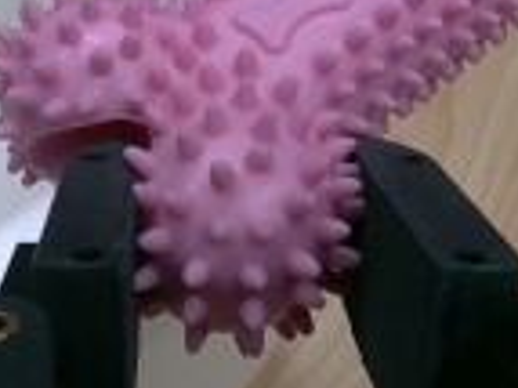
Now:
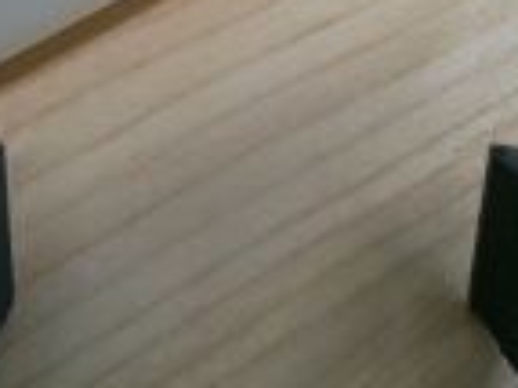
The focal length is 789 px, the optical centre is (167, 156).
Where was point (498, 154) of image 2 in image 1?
on the gripper
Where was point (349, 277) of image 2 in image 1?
out of view
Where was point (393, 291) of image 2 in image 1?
out of view
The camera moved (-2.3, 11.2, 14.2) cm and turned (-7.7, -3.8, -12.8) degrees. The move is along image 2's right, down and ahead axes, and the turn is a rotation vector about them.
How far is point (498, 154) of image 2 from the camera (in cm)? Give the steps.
In image 1: it moves with the camera, so can't triangulate
Depth ≈ 9.0 cm
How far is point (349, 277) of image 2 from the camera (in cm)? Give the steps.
In image 1: out of view, so can't triangulate
Depth ≈ 11.1 cm
